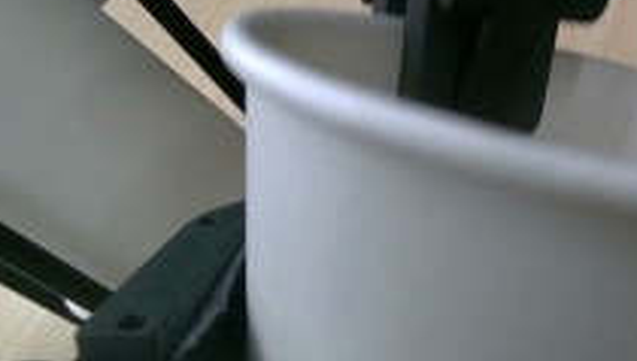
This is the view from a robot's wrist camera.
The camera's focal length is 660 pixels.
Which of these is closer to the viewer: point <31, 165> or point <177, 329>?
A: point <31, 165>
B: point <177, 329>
B: point <177, 329>
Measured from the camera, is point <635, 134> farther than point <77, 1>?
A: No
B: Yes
A: No
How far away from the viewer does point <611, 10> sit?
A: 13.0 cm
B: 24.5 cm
B: 24.5 cm
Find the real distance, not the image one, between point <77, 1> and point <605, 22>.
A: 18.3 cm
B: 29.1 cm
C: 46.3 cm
A: 18.3 cm
